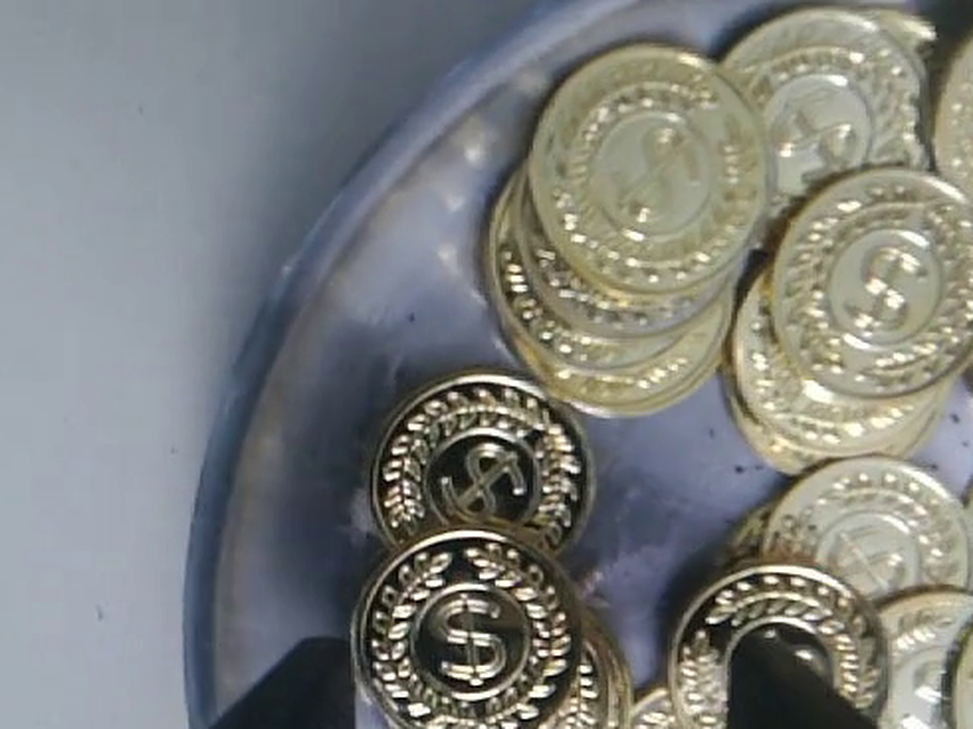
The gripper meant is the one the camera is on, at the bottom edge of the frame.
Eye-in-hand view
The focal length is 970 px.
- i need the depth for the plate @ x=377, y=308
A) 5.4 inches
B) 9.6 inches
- A
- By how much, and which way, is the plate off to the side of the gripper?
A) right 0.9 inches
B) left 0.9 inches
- B
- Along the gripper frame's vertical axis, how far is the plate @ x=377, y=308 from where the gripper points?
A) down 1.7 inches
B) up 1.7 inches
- B
